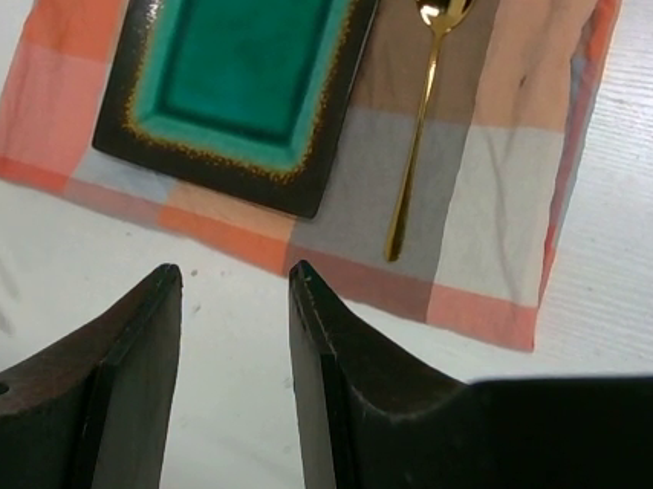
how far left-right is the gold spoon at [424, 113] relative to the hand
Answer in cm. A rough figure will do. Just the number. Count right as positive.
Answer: 12
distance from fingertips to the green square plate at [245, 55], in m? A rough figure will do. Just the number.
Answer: 0.32
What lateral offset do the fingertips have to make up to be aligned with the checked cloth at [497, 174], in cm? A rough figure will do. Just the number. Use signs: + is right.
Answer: 15
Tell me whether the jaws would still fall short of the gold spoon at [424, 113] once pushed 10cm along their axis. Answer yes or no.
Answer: Yes
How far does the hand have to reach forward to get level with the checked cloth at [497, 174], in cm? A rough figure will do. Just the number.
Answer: 16
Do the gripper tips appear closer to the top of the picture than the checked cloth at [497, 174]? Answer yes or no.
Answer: No
